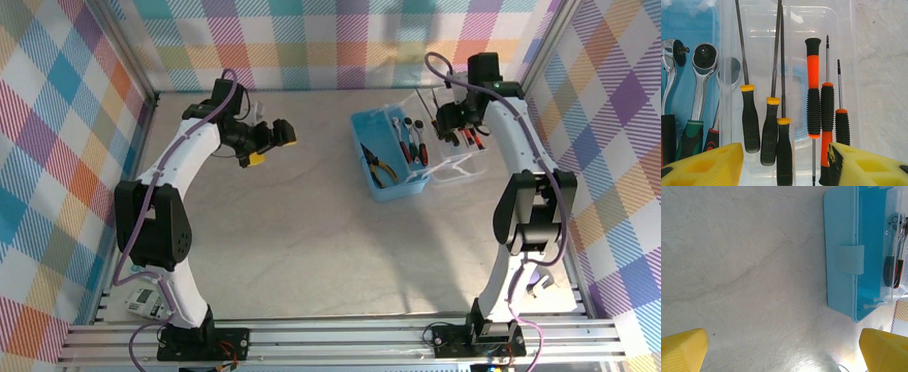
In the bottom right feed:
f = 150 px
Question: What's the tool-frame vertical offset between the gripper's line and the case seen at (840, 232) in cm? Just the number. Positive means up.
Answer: +2.9

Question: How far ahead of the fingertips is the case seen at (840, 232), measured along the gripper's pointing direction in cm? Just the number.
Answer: 20.9

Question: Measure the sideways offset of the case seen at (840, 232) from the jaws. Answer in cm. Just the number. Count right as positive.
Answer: +10.3

